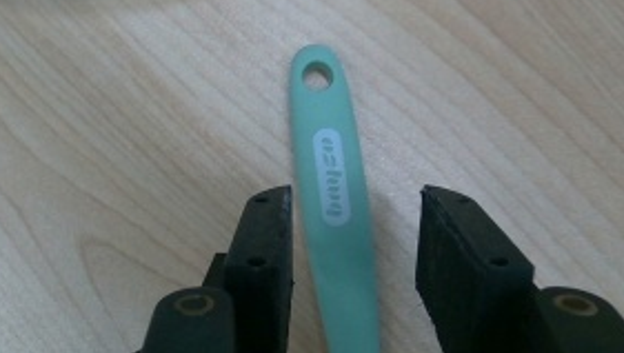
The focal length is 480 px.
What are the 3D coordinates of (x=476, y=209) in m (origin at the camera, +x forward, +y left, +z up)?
(0.088, -0.030, -0.006)

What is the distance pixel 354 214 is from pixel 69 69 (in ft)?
0.27

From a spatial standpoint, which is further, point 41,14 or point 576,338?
point 41,14

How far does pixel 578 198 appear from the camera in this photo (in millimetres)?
132

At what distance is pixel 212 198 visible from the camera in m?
0.13

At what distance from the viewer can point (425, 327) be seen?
0.423 feet

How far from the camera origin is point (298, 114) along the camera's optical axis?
125 mm

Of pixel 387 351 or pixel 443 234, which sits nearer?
pixel 443 234

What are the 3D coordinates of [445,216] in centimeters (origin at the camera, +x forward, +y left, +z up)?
(8.7, -2.4, -0.7)

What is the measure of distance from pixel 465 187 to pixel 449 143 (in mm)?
13

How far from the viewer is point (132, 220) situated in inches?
5.00

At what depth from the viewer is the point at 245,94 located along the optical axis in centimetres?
13.0

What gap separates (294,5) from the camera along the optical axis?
131 mm

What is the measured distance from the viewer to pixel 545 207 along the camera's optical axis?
13.2cm

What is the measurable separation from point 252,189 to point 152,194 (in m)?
0.03

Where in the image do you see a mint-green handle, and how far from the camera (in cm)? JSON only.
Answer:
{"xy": [336, 185], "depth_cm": 12.3}

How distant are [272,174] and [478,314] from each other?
0.07 metres

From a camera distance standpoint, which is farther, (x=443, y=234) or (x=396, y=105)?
(x=396, y=105)
